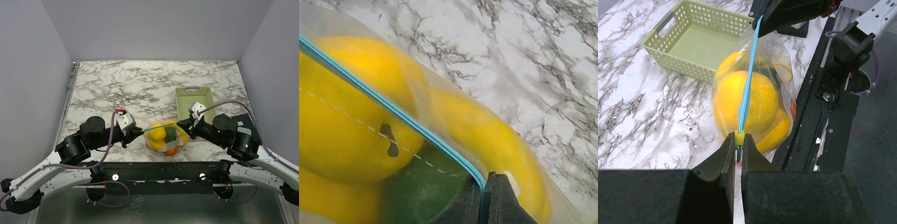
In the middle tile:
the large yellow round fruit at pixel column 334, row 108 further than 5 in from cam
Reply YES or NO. YES
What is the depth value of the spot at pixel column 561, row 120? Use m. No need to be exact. 0.44 m
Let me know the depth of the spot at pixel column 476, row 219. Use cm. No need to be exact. 9 cm
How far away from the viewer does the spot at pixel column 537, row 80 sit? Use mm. 472 mm
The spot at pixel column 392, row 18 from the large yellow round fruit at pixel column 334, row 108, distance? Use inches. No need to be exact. 15 in
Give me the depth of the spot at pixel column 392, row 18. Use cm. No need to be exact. 53 cm
